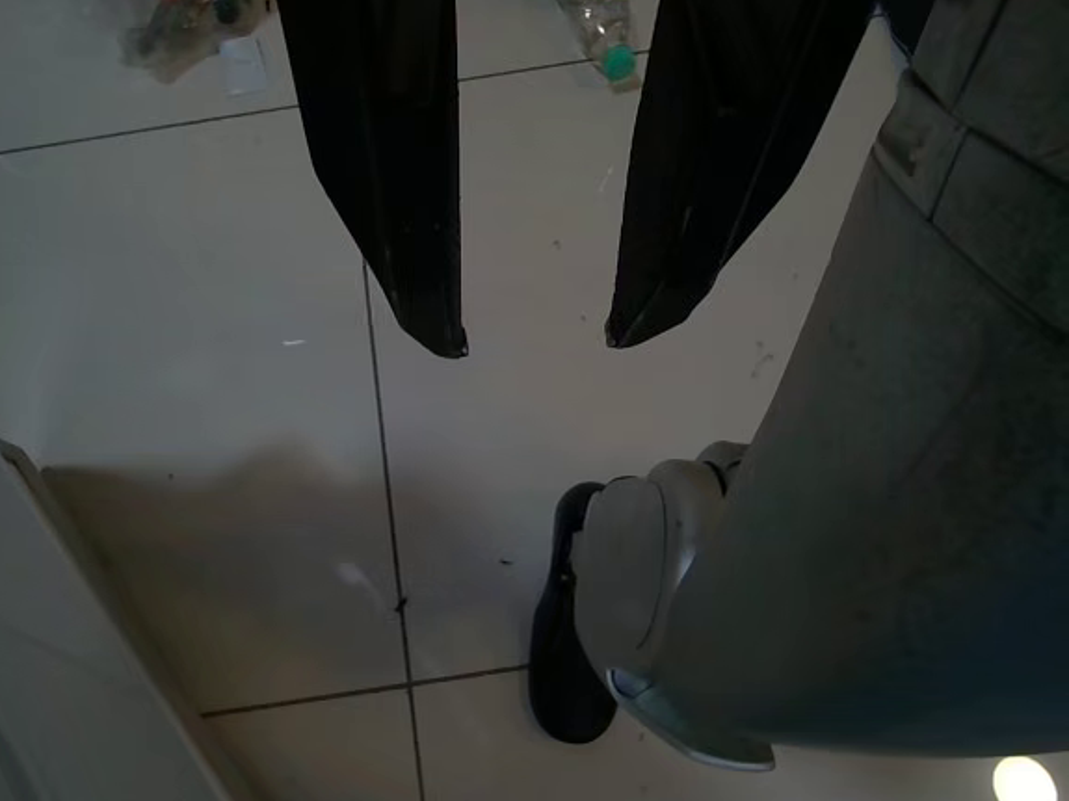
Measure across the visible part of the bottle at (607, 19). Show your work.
True size: about 5.7 cm
Edge pixels: (574, 36), (629, 9)
Size in the image = sqrt((629 - 574)^2 + (36 - 9)^2) = 61 px
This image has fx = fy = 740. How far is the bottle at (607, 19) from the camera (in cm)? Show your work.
Distance = focal length * true size / size in the image = 740 * 5.7 / 61 = 69.1 cm
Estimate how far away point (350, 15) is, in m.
0.06
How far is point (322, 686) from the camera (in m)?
0.57
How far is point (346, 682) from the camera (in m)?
0.58
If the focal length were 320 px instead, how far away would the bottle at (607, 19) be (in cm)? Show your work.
Distance = focal length * true size / size in the image = 320 * 5.7 / 61 = 29.9 cm
